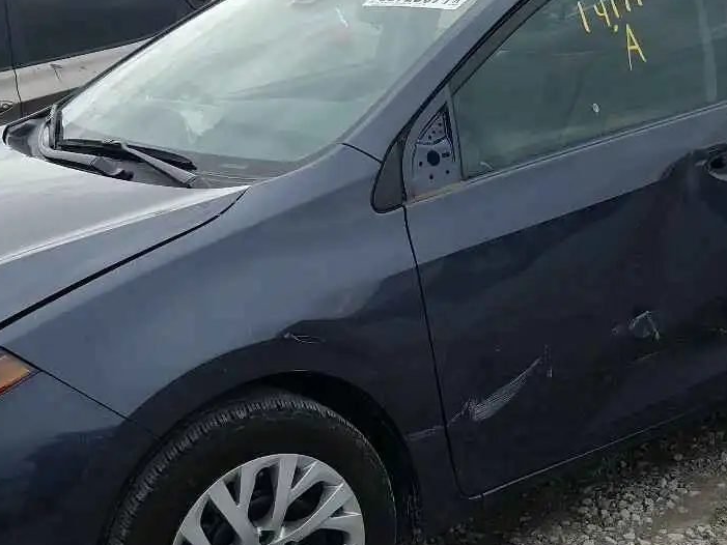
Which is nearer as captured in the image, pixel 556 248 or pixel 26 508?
pixel 26 508

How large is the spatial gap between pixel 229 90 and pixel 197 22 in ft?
2.21

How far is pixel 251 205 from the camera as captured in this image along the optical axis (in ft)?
9.22

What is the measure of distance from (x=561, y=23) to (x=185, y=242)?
1.20 meters

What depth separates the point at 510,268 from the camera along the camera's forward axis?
3.02m

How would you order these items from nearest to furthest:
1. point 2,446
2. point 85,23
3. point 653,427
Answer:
point 2,446
point 653,427
point 85,23

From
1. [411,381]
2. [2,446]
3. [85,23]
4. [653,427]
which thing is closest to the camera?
[2,446]

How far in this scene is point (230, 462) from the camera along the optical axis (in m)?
2.64

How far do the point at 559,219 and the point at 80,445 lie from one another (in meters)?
1.30

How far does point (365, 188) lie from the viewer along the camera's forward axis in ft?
9.48

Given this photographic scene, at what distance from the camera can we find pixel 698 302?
3382 mm

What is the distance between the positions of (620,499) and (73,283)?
6.09ft

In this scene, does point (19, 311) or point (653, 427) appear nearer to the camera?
point (19, 311)

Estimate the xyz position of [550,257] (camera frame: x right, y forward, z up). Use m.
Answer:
(0.45, 3.08, 0.04)

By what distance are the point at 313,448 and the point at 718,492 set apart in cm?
151

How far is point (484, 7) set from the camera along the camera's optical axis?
3.16 metres

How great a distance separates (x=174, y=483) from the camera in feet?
8.42

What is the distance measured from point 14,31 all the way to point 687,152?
12.3ft

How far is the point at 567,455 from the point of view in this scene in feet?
10.6

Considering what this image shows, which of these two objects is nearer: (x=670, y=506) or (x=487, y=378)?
(x=487, y=378)

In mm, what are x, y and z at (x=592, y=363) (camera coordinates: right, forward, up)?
(573, 3192, -227)

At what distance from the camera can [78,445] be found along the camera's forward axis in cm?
246

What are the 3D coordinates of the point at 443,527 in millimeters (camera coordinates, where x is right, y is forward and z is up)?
(192, 3064, -617)
